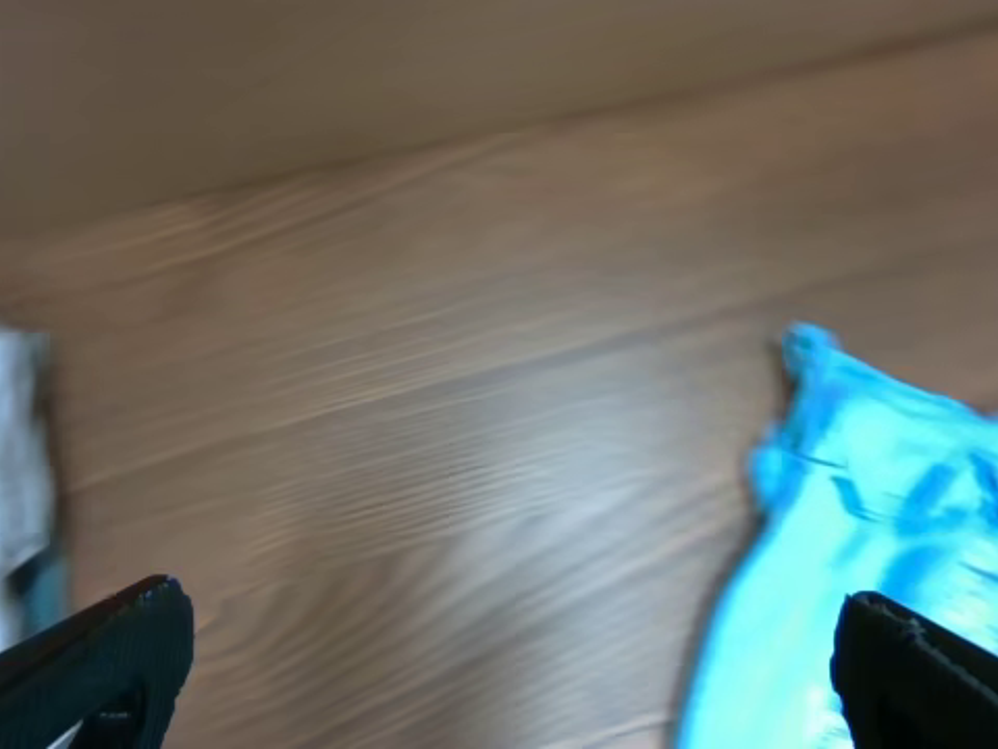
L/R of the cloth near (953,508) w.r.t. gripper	right
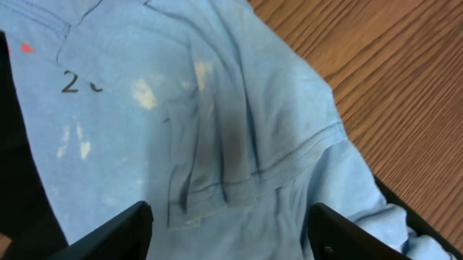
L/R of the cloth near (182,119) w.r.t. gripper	left
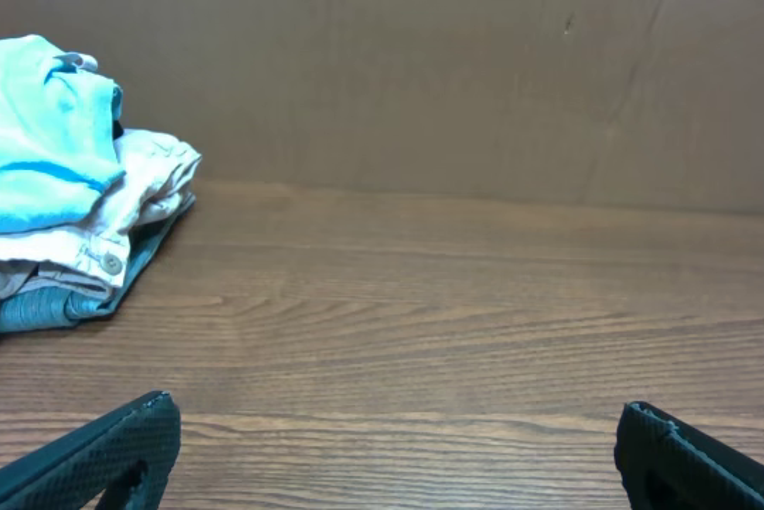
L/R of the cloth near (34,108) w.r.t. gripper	left
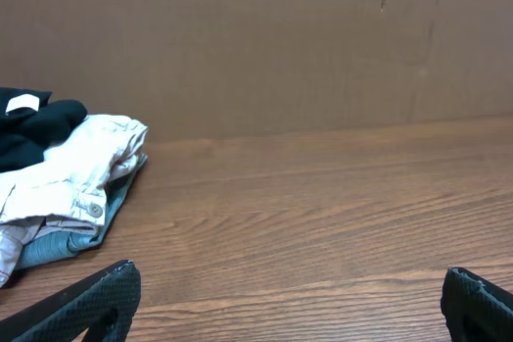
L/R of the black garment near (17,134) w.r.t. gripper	left
